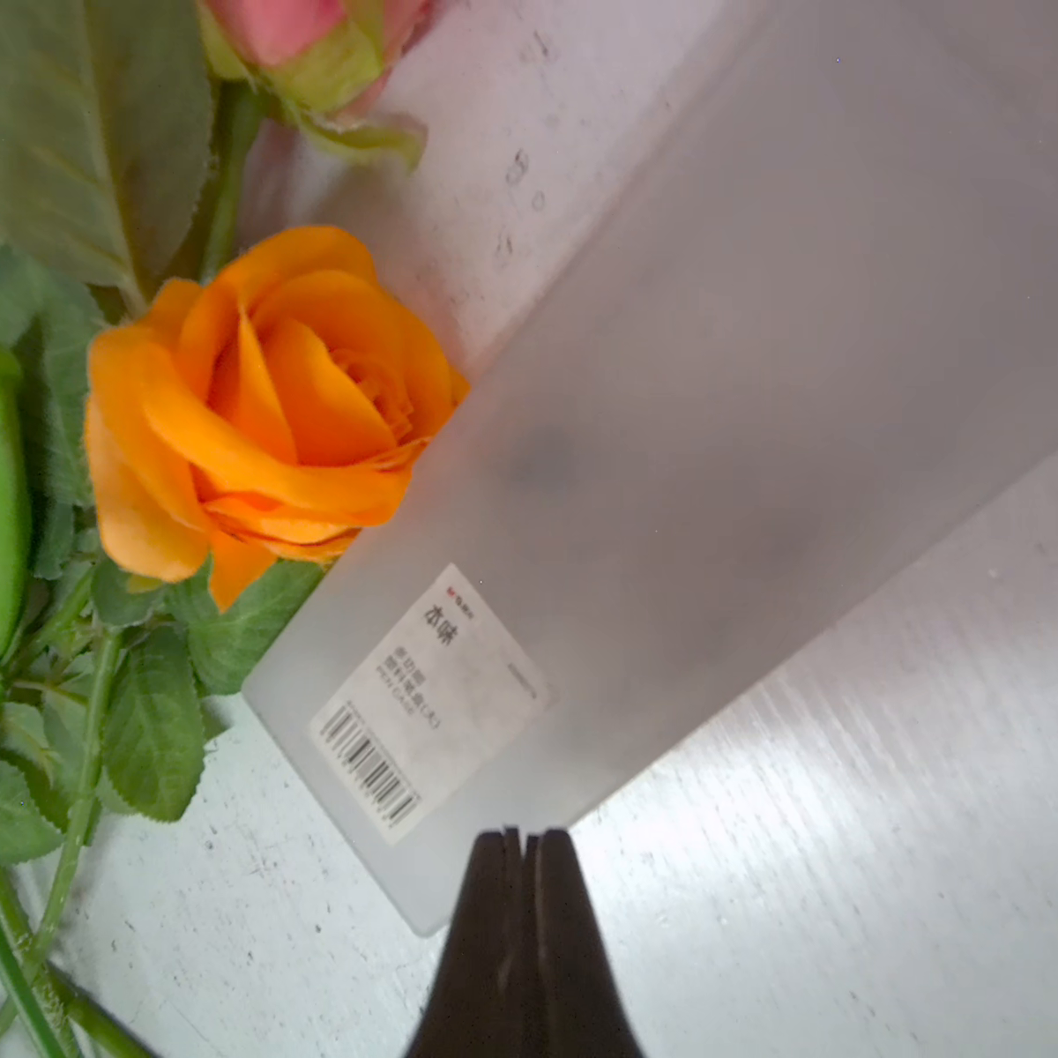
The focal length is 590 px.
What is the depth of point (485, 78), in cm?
12.7
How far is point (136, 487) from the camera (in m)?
0.096
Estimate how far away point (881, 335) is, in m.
0.088
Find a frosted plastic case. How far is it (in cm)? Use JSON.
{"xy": [860, 299], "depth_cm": 8.9}
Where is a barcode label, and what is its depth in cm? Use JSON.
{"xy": [366, 762], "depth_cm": 13.1}
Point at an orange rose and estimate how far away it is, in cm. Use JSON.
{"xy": [272, 398], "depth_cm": 10.0}
